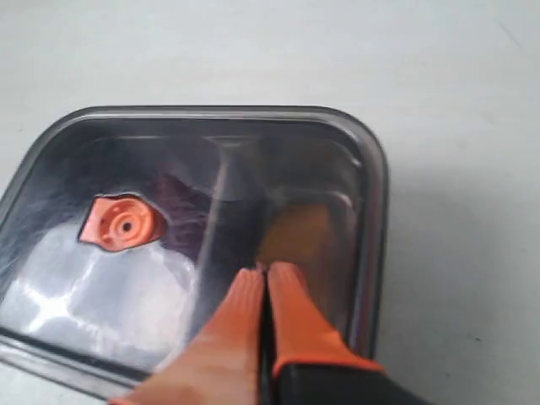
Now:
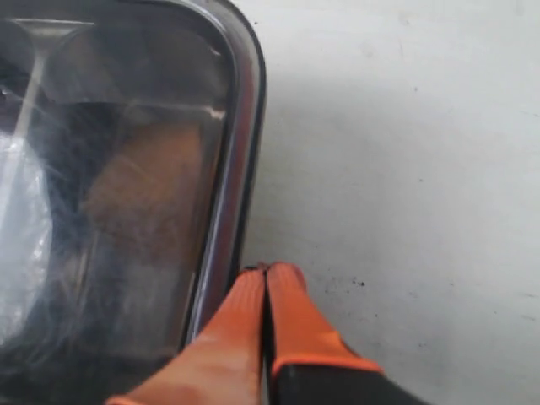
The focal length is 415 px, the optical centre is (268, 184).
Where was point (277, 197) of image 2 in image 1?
[394, 262]
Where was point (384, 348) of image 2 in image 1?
[500, 397]
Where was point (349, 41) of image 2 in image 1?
[451, 138]
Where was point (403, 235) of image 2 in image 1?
[513, 298]
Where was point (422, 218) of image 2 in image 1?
[529, 283]
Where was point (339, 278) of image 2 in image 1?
[455, 333]
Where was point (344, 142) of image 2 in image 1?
[452, 217]
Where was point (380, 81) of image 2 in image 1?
[480, 168]
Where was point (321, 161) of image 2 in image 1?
[432, 233]
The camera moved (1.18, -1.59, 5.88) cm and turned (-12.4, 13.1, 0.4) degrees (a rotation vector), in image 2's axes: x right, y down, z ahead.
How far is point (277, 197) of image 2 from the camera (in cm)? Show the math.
Match in image 1: (394, 262)
Lens distortion: small
Corrected for the turn = (394, 262) rotated by (12.4, -13.1, -0.4) degrees = (294, 169)
Shift in y = 169 − 197 = -28 px
Pixels from centre = 169 − 184 = -15 px
Depth = (focal length × move down − pixels from centre × move ahead) ÷ shift = (415 × (-1.59) − (-15) × 5.88) ÷ (-28) = (-659.85 − (-88.2)) ÷ (-28) = -571.65 ÷ (-28) = 20.4 cm
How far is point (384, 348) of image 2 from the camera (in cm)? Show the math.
Match in image 1: (500, 397)
Lens distortion: small
Corrected for the turn = (500, 397) rotated by (12.4, -13.1, -0.4) degrees = (376, 279)
Shift in y = 279 − 348 = -69 px
Pixels from centre = 279 − 184 = 95 px
Depth = (focal length × move down − pixels from centre × move ahead) ÷ shift = (415 × (-1.59) − 95 × 5.88) ÷ (-69) = (-659.85 − 558.6) ÷ (-69) = -1218.45 ÷ (-69) = 17.7 cm
